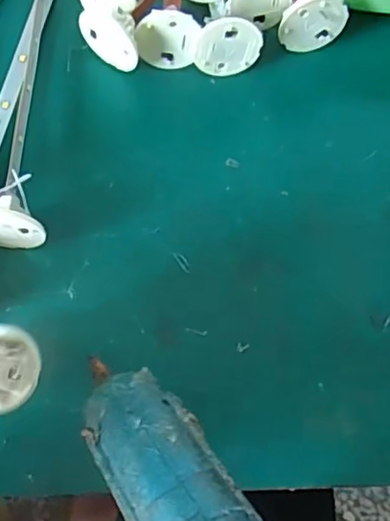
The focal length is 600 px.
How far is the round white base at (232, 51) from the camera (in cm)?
34.5
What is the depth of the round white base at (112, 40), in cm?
34.3
